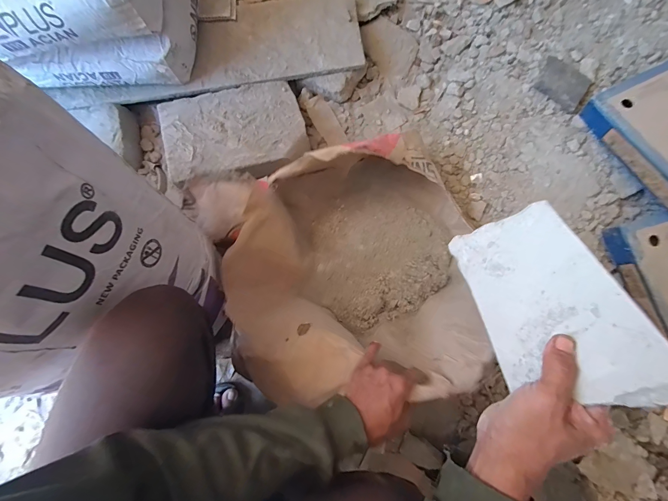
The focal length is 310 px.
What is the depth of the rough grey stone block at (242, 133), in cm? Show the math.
Edge pixels: (162, 154), (305, 124)
True size ≈ 33.4 cm
Size in the image = √((305 - 162)² + (154 - 124)²) = 146 px
Distance = focal length × true size / size in the image = 310 × 33.4 / 146 = 70.9 cm
